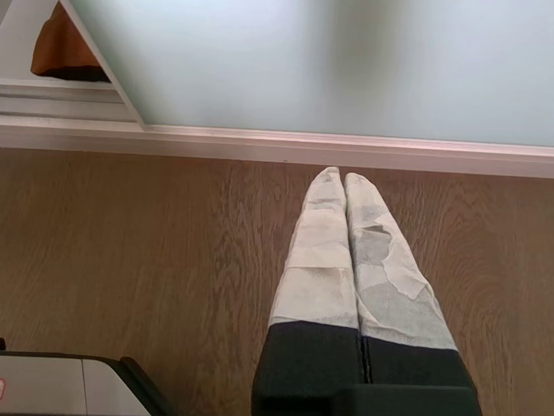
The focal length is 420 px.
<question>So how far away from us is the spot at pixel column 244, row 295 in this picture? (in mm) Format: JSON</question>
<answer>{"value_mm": 741}</answer>
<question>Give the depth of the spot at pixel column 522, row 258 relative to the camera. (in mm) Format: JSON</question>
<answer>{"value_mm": 747}</answer>
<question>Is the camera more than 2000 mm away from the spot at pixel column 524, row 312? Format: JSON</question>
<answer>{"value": false}</answer>
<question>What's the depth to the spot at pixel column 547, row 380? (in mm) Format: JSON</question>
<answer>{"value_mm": 672}</answer>
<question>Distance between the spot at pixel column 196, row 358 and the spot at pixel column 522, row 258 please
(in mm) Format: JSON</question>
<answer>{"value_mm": 614}</answer>
